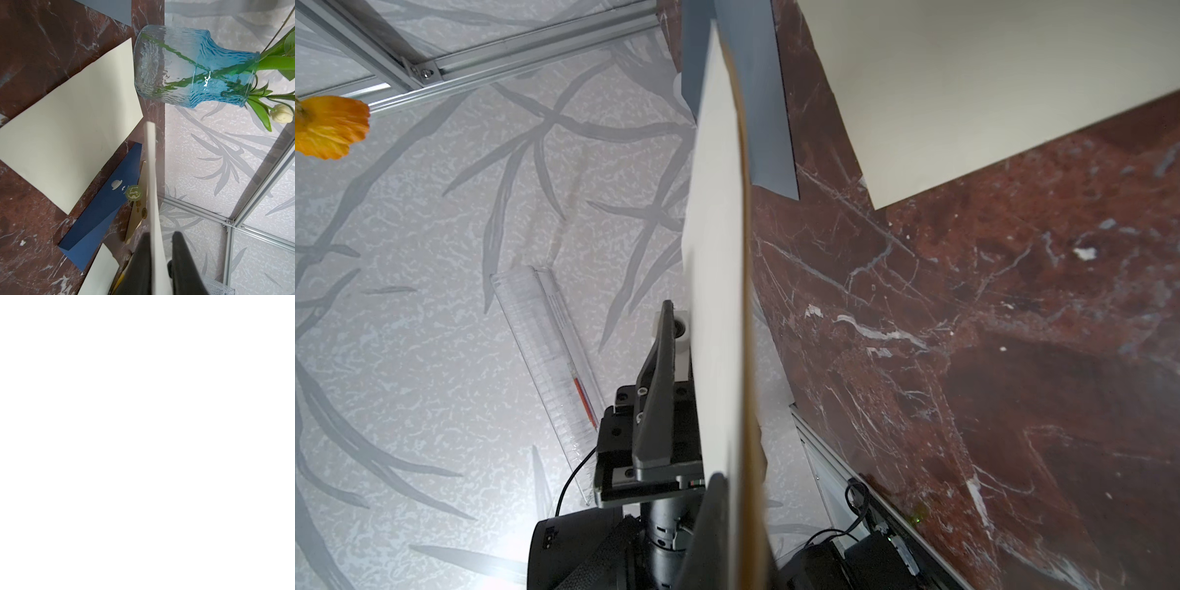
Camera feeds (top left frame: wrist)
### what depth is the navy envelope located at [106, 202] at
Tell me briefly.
About 11 inches.

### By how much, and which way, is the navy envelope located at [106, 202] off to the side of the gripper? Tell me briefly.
Roughly 4 inches left.

